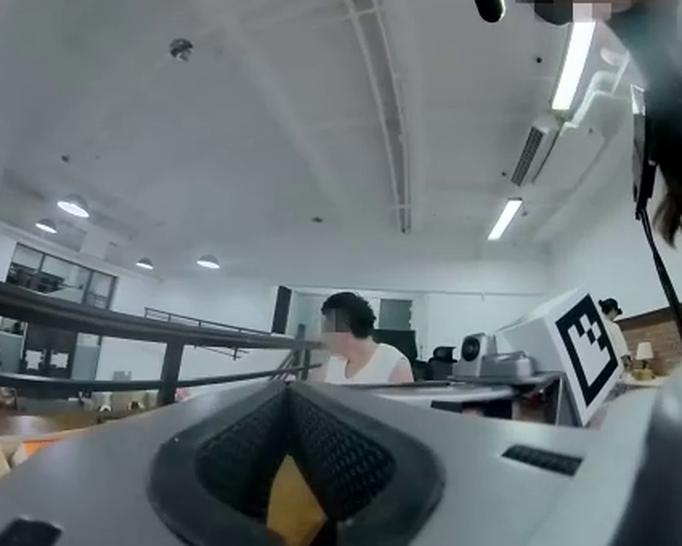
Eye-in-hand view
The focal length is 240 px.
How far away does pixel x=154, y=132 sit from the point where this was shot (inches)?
98.1 inches.

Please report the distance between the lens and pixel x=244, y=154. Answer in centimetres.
312.4 centimetres.

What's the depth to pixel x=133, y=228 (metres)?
4.472 metres.

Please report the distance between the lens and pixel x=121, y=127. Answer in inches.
87.8 inches.

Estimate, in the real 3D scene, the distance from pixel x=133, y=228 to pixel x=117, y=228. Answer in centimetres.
51.9 centimetres.

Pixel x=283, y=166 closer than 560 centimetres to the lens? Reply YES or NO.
YES.

